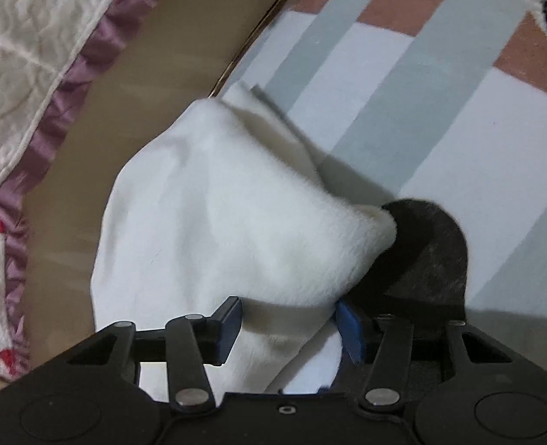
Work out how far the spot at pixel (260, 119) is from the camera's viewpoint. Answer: 23.1 cm
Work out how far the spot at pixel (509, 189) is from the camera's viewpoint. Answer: 11.5 cm
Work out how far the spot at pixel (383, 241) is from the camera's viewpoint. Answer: 12.6 cm
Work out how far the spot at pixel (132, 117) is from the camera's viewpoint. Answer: 38.8 cm
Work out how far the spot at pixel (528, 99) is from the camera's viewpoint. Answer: 11.1 cm
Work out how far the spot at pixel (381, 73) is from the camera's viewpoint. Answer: 19.2 cm
